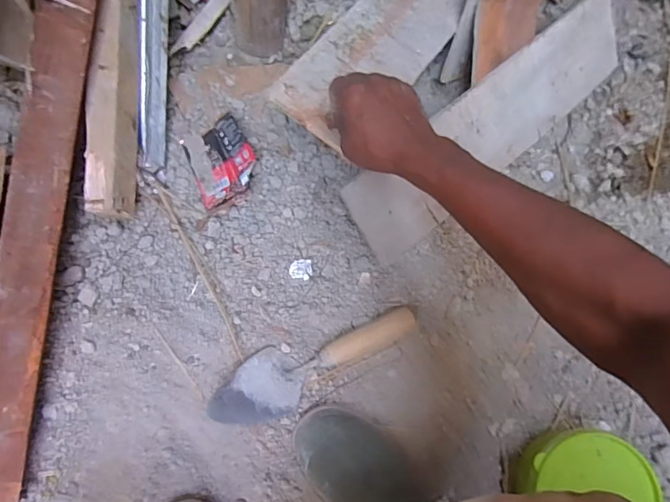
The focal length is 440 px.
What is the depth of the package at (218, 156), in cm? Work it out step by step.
Edges: (187, 137), (226, 203)
True size ≈ 9.9 cm
Size in pixels = sqrt((226 - 187)^2 + (203 - 137)^2) = 77 px
Distance = focal length * true size / size in pixels = 440 * 9.9 / 77 = 56.6 cm
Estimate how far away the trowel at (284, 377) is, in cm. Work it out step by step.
Edges: (226, 423), (398, 306)
True size ≈ 27.1 cm
Size in pixels = sqrt((398 - 226)^2 + (423 - 306)^2) = 208 px
Distance = focal length * true size / size in pixels = 440 * 27.1 / 208 = 57.3 cm
